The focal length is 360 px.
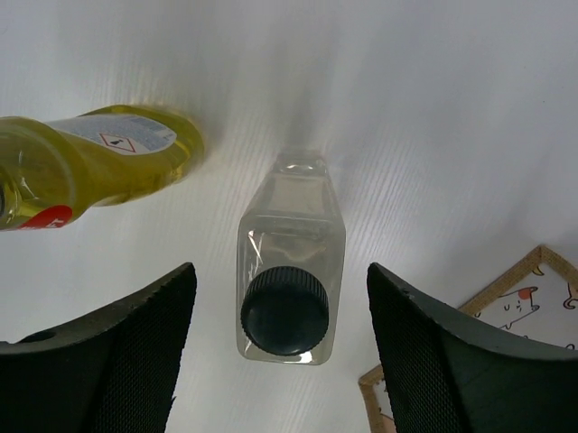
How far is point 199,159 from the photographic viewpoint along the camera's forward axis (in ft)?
0.925

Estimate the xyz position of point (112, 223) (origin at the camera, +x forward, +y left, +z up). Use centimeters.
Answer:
(32.2, 16.2, -0.3)

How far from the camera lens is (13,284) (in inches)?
13.73

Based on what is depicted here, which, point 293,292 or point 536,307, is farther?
point 536,307

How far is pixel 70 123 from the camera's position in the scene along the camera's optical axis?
0.619 ft

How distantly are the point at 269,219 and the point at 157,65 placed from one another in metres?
0.204

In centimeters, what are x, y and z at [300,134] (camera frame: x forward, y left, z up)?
(28.9, -0.9, 6.9)

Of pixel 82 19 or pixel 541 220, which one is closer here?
pixel 82 19

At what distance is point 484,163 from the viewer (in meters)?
0.288

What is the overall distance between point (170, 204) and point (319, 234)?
0.208 m

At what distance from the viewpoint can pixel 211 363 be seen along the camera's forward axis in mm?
365

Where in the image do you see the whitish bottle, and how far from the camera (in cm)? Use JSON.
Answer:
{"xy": [291, 217], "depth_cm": 14.7}

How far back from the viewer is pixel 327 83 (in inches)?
10.85

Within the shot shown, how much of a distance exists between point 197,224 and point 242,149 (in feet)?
0.262

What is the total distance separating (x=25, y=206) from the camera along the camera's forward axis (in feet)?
0.447

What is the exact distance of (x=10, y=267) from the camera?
343 millimetres

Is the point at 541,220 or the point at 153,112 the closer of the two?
the point at 153,112

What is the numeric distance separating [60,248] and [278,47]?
0.271 metres
